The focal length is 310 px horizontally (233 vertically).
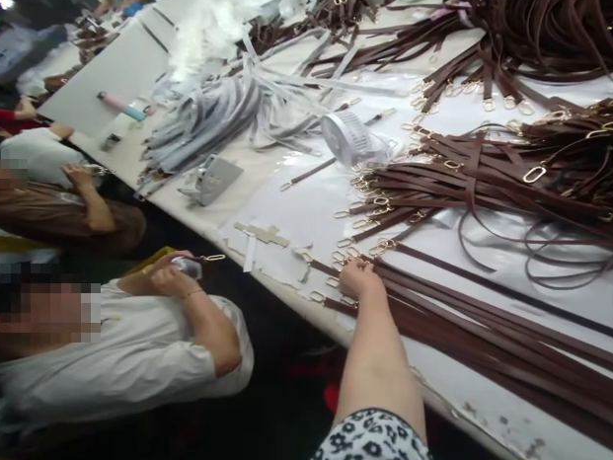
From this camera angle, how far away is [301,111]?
1.142m

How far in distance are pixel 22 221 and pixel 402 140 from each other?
1.584 m

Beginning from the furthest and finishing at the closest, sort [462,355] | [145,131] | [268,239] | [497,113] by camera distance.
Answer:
[145,131], [268,239], [497,113], [462,355]

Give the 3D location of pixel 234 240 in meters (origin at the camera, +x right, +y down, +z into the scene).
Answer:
(-0.205, 0.044, 1.010)

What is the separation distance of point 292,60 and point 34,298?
1.394 metres

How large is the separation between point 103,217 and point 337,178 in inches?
44.28

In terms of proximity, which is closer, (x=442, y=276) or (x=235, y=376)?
(x=442, y=276)

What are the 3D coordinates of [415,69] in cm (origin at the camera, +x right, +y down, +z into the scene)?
(34.5, -67.7, 92.0)

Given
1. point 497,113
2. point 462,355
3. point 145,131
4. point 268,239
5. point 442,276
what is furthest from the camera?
point 145,131

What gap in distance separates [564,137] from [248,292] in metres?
1.207

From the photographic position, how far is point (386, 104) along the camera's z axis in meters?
0.912

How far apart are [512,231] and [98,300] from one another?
949 mm

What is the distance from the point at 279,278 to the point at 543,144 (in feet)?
2.425

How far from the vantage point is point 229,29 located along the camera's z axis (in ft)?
5.420

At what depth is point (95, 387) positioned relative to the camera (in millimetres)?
673

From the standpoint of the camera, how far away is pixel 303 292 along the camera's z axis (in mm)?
765

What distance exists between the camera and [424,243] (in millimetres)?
628

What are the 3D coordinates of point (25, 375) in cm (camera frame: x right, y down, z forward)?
(-49.5, 35.3, 68.8)

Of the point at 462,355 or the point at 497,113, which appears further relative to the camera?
the point at 497,113

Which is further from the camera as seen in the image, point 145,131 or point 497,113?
point 145,131

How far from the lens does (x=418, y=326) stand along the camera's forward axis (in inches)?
22.29

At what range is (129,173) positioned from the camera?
1779 millimetres

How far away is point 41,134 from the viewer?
2667mm
